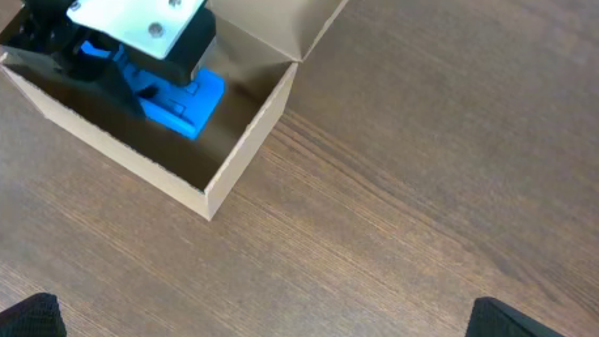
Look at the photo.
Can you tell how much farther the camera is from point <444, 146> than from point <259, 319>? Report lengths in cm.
8.0 centimetres

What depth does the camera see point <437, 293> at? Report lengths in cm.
41.2 centimetres

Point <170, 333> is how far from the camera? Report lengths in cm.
36.1 centimetres

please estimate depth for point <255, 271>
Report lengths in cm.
38.9 centimetres

